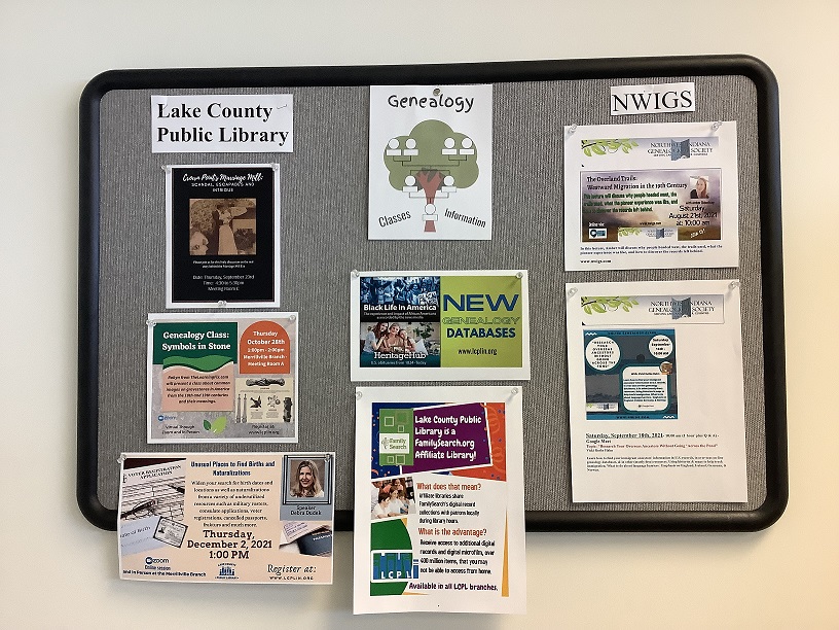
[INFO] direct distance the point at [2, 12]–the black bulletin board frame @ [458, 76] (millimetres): 620
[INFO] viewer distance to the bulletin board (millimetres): 1151
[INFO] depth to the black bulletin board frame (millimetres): 1146
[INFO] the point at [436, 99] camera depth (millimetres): 1150
